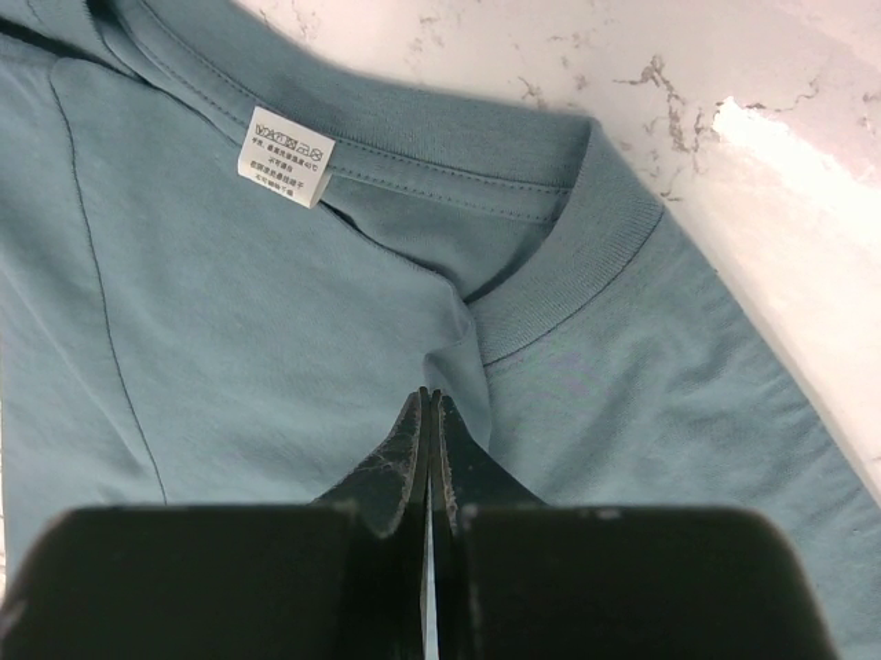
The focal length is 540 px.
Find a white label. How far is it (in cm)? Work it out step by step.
Location: (282, 157)
Edge pixels: (245, 139), (329, 177)
Size in pixels = sqrt((329 - 245)^2 + (177 - 139)^2) = 92 px
Real size: about 2.6 cm
Depth = focal length * real size / size in pixels = 540 * 2.6 / 92 = 15.3 cm
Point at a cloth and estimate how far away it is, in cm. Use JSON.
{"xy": [215, 340], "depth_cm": 21.2}
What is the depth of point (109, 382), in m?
0.24
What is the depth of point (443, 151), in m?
0.16
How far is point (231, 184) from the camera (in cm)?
18.1
